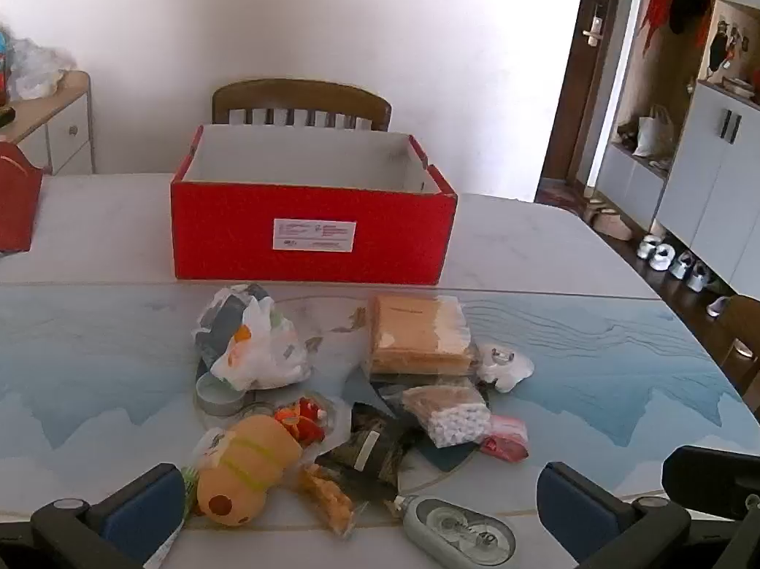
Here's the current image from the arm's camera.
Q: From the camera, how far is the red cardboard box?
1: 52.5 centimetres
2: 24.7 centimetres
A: 1
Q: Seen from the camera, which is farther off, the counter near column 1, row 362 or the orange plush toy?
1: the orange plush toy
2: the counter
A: 2
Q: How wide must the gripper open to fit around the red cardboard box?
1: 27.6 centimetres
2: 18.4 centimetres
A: 1
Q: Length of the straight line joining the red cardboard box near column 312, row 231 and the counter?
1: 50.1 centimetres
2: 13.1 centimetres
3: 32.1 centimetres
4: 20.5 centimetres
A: 3
